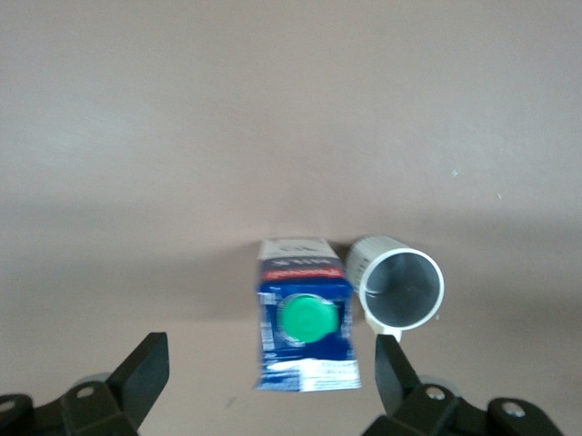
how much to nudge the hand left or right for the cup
Right 136 mm

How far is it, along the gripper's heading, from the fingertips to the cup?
Approximately 264 mm

